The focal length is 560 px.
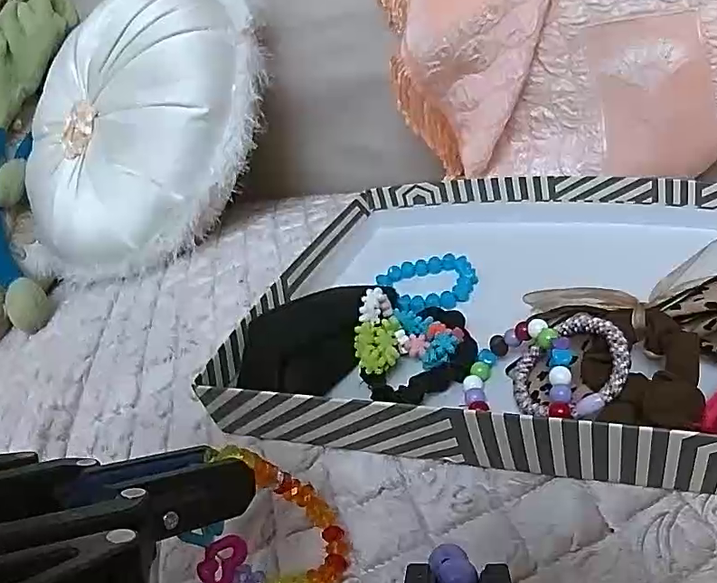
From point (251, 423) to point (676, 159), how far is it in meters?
0.36

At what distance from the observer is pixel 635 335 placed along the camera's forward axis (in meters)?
0.23

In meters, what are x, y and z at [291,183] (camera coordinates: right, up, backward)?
(-0.083, 0.134, -0.676)

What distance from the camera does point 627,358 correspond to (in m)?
0.21

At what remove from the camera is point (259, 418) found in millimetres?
271

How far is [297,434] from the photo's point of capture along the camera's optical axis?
266mm

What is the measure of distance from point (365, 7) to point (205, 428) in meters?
0.44

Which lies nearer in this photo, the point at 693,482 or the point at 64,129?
the point at 693,482

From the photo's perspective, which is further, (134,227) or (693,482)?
(134,227)

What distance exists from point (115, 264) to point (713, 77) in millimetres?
584

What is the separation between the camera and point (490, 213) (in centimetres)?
40.3

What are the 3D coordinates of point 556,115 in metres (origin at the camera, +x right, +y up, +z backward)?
(0.159, 0.159, -0.443)

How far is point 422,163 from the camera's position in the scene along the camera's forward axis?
57.1 centimetres

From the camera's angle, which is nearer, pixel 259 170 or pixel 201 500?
pixel 201 500

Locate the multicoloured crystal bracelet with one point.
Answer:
(305, 522)

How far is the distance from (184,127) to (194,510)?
1.493 feet

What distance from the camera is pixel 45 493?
14.7 centimetres

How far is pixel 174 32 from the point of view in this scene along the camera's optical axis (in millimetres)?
523
